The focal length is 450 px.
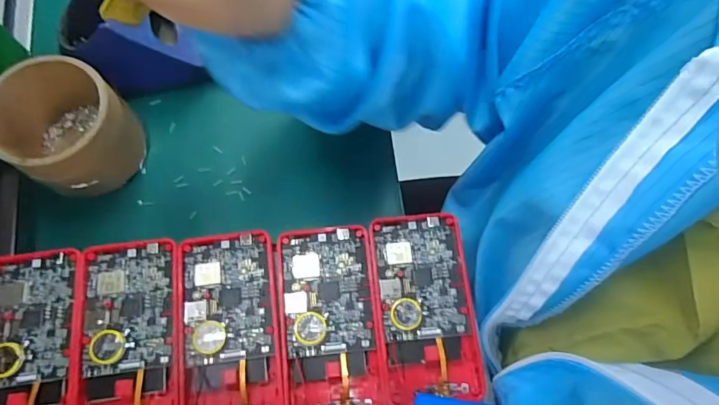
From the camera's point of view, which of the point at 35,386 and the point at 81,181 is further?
the point at 81,181

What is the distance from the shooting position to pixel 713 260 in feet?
0.60

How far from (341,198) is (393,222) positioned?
8.6 cm

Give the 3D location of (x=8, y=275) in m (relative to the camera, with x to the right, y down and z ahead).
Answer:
(-0.231, 0.049, 0.295)

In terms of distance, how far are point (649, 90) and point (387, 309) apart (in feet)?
0.61

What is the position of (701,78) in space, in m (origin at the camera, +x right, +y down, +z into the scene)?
(0.131, -0.047, 0.172)

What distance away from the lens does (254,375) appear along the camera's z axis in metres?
0.28

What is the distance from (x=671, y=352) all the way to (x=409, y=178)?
0.41m

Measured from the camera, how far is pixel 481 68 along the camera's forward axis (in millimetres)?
321

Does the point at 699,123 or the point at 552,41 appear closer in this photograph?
the point at 699,123

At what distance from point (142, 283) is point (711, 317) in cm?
31.0

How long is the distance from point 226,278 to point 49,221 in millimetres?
171

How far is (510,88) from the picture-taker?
0.27m

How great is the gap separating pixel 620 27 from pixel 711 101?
0.09 m

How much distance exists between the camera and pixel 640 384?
168 millimetres

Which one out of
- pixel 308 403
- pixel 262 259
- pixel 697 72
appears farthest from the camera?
pixel 262 259

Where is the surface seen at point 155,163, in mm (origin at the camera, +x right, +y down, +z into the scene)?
(-165, -30, 366)

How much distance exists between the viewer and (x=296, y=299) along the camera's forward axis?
0.29 meters

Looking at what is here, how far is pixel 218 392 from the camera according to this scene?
0.900 feet

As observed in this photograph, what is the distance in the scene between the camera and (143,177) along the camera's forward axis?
36.3 centimetres

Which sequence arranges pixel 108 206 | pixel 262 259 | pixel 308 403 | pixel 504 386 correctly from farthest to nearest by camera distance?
pixel 108 206, pixel 262 259, pixel 308 403, pixel 504 386

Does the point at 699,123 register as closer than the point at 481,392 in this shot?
Yes

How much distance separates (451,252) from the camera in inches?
11.92
